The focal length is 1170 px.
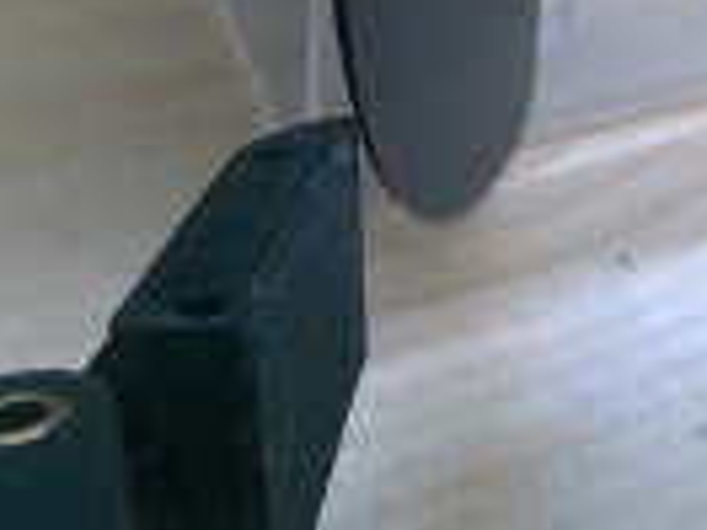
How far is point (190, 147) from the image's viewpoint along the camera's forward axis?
0.26 meters

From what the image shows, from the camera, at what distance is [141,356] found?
0.08 meters

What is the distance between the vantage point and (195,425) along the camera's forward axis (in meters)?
0.08

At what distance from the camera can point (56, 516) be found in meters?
0.06

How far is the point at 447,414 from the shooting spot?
0.23m

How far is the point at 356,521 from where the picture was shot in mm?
214

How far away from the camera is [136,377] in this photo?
0.08 meters

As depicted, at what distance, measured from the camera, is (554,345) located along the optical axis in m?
0.24
